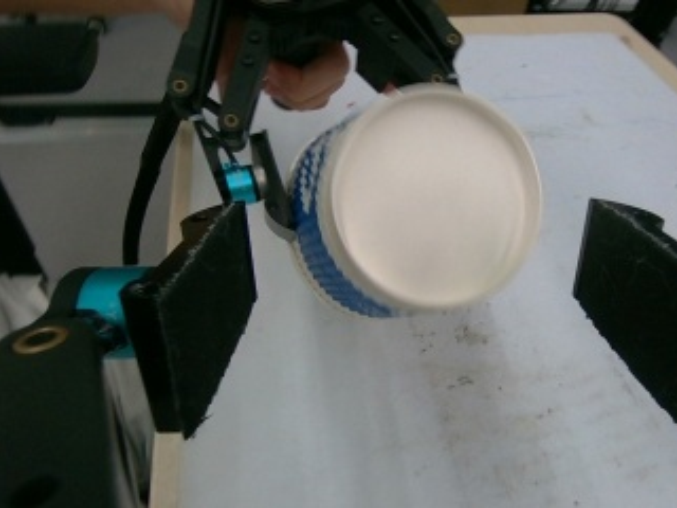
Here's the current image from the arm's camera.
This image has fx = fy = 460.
In camera coordinates, the point at column 629, row 284 has a depth of 8.2 cm.
In camera coordinates, the point at column 508, row 439 has a depth of 24.7 cm.
In camera coordinates, the point at column 409, row 473 has a depth of 23.8 cm.
In camera coordinates, the point at column 231, row 45 has a depth of 19.5 cm.
In camera coordinates, the point at column 673, row 470 has a depth of 23.5 cm.
In camera coordinates, the point at column 563, row 462 has a depth of 23.9 cm.
The point at column 75, row 259 has a depth from the camera of 107.6 cm.
The distance from the point at column 231, row 45 to the point at column 673, row 470 is 31.0 cm.
